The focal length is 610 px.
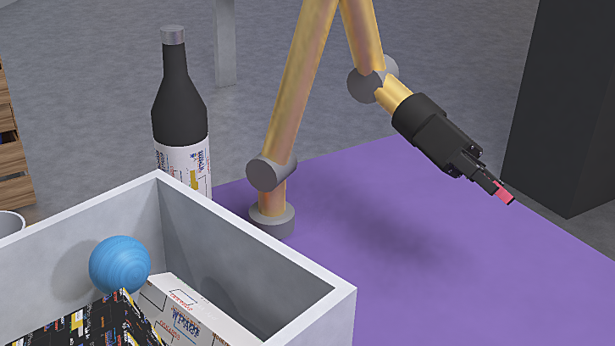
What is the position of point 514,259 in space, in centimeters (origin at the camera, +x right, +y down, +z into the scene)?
(29.0, 12.1, 87.9)

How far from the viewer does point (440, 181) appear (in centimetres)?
105.1

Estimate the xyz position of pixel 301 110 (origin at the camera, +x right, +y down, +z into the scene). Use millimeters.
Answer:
(-7, -80, 791)

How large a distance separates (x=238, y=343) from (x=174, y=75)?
0.36 m

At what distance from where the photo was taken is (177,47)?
2.536ft

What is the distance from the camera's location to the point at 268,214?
2.899 ft

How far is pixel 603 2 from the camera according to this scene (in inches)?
77.54

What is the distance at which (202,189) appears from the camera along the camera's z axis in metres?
0.87

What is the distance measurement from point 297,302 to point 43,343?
0.24 metres

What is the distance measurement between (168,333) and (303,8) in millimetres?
391

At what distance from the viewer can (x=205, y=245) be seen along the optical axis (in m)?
0.69

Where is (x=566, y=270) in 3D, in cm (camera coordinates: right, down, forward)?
(35.5, 13.3, 86.2)

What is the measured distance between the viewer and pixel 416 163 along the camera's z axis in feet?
3.61

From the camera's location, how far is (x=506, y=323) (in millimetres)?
770

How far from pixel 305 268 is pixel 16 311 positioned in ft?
1.03

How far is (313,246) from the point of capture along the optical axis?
2.909 ft

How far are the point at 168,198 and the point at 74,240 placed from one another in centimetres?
11.5

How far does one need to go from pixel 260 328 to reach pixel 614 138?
6.334 ft
